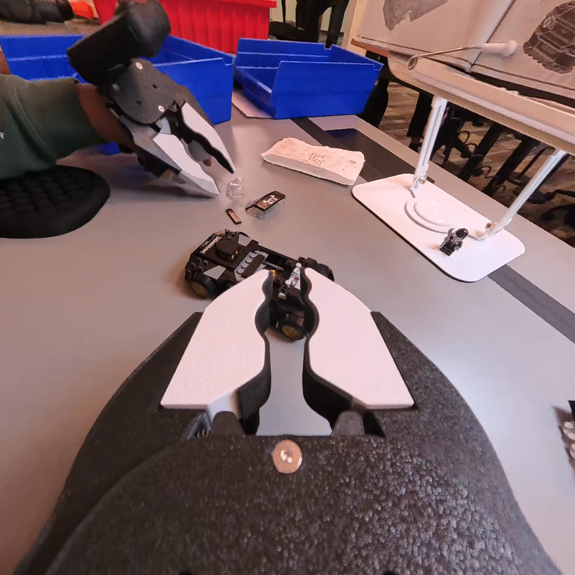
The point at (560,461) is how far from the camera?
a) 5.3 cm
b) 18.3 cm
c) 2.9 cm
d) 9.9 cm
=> b)
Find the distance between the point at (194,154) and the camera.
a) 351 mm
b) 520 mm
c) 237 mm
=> a)
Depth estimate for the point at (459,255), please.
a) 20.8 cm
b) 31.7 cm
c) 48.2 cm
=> b)
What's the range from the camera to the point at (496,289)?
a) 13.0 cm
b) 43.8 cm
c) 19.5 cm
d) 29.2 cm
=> d)
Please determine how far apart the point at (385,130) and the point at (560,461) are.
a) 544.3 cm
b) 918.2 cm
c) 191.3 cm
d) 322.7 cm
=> d)
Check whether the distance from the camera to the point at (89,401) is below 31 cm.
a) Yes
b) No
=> a)
